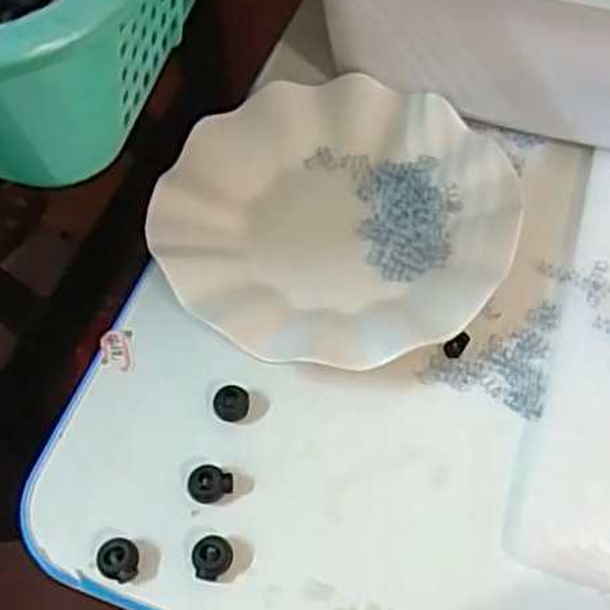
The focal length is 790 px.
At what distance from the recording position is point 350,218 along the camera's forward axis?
17.16 inches

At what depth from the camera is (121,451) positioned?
0.38m

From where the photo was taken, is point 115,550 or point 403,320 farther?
point 403,320

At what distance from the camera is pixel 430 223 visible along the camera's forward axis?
1.396ft

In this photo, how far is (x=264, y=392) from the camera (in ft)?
1.29

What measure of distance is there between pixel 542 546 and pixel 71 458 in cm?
22.4

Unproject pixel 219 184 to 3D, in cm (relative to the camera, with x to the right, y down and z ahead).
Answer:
(-4.6, -6.5, 44.5)

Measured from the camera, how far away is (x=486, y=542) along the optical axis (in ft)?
1.15

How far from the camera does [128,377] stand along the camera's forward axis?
15.83 inches

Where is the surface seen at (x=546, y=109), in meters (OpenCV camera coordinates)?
(0.136, -0.109, 0.445)

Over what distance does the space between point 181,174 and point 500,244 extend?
17.5 cm

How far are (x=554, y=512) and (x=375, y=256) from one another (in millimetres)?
160

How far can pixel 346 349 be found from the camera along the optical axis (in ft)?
1.23

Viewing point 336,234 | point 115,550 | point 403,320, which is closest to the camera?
point 115,550

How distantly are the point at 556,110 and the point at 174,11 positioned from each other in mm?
219

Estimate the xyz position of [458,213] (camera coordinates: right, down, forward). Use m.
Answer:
(0.083, -0.049, 0.425)

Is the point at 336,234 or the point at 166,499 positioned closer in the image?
the point at 166,499

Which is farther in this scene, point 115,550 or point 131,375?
point 131,375

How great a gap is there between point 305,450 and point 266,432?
0.02 meters

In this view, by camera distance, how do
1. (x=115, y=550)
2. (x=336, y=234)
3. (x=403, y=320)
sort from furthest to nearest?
(x=336, y=234), (x=403, y=320), (x=115, y=550)

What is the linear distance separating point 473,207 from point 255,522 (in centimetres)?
20.0

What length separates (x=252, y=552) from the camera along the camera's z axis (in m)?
0.35

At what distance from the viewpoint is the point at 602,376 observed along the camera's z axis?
37.6 cm
